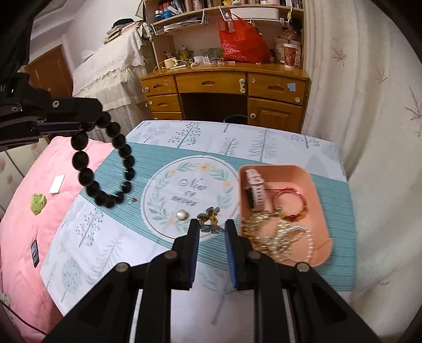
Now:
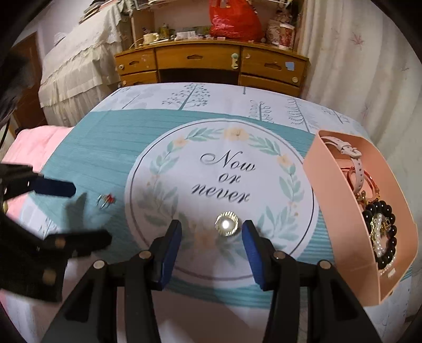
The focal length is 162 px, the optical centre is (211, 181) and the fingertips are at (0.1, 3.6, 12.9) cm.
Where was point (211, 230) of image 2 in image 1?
[174, 217]
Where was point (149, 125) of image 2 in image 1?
[158, 158]
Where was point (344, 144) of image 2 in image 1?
[253, 176]
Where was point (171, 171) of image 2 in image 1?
[164, 188]
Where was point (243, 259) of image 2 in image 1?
[184, 231]
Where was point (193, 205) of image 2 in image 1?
[170, 205]
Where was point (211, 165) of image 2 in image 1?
[184, 186]
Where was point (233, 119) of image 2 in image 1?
[206, 155]
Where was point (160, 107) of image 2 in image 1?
[167, 145]
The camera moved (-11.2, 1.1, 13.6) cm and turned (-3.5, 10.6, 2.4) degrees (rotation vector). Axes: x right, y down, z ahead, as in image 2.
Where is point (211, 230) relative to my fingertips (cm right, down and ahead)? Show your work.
In image 1: (174, 217)
Lens distortion: small
Corrected for the turn = (174, 217) rotated by (3.5, -10.6, -2.4) degrees = (143, 211)
Shift in x = 143 - 211 = -68 px
Pixels from centre = 143 - 211 = -68 px
Depth = (focal length × move right - pixels from centre × move ahead) / shift = (162 × (-11.2) - (-68) × 13.6) / (-68) = (-1814.4 - (-924.8)) / (-68) = -889.6 / (-68) = 13.1 cm
Right of the camera = (x - centre x) × depth / focal length = (211 - 211) × 13.1 / 162 = 0.0 cm
Down from the camera = (y - centre y) × depth / focal length = (230 - 181) × 13.1 / 162 = 4.0 cm
From the fingertips = (right, down, depth) - fingertips = (0.0, 4.0, 13.1) - (0.1, 3.6, 12.9) = (-0.1, 0.4, 0.2) cm
Is that point where the fingertips would close? yes
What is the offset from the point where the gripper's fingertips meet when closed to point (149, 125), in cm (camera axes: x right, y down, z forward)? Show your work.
In image 1: (158, 158)
Lens distortion: too large to triangulate
Depth ≈ 21.6 cm
Right of the camera ≈ -9.1 cm
Down from the camera ≈ -8.3 cm
From the fingertips = (right, down, depth) - fingertips = (-9.1, -8.3, 21.6) - (0.1, 3.6, 12.9) = (-9.2, -11.9, 8.7) cm
Is that point where the fingertips would close? no
